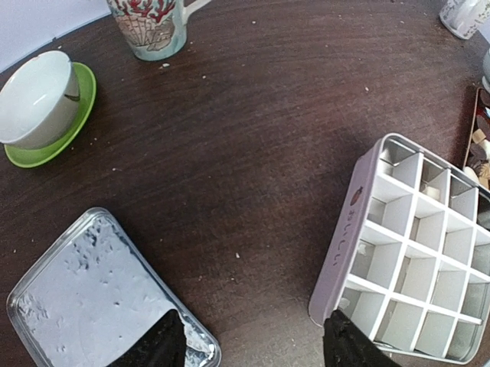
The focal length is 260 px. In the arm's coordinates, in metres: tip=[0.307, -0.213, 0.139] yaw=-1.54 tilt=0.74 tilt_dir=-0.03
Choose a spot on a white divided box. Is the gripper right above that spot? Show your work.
White divided box: at (409, 250)
Going straight down, the gripper lands at: (245, 296)
Gap right in the image ≈ 0.146 m
Gap up in the image ≈ 0.034 m
Image right, in the arm's axes = (cos(yaw), sin(yaw)) = (cos(-1.54), sin(-1.54)) = (0.031, -1.000)
Image up, in the arm's axes = (-sin(yaw), cos(yaw)) = (1.000, 0.031)
Move = gap right × image right + gap up × image up = 0.146 × (0.031, -1.000) + 0.034 × (1.000, 0.031) = (0.039, -0.145) m
Target = tip + move = (0.307, -0.213) + (0.039, -0.145) = (0.346, -0.358) m
Distance to move = √(0.039² + (-0.145)²) = 0.150 m
Lined up (within 0.02 m)? 0.150 ≥ 0.02, so no
